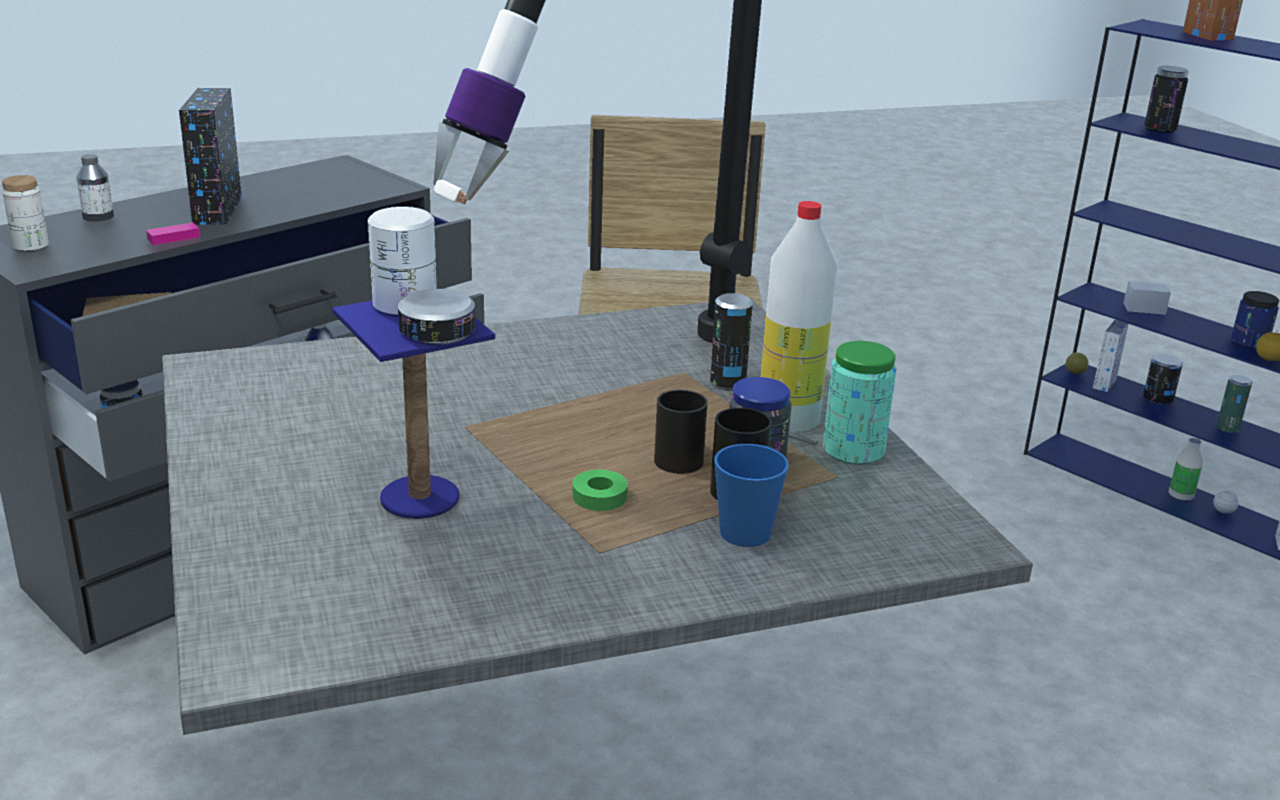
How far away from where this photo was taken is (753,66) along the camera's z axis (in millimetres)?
1903

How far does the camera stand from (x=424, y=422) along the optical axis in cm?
156.6

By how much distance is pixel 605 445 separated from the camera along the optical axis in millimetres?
1761

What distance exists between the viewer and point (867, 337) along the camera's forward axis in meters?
4.17

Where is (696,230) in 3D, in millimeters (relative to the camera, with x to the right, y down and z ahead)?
(141, -422, 3293)

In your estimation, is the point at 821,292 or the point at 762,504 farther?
the point at 821,292

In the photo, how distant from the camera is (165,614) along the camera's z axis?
2713 mm

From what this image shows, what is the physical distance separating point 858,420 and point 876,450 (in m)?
0.06

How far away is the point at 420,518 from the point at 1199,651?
1.90 meters

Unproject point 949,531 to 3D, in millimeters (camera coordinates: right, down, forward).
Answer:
(375, 159, 1603)

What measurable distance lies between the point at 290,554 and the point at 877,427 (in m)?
0.75

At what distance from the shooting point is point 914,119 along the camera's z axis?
6621mm

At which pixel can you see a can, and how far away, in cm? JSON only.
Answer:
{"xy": [400, 255], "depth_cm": 148.5}

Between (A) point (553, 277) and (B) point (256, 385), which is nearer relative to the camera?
(B) point (256, 385)

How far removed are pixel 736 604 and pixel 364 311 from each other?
0.54 meters

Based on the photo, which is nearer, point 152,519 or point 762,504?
point 762,504

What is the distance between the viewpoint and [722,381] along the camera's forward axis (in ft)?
6.29

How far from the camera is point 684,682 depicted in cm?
261.7
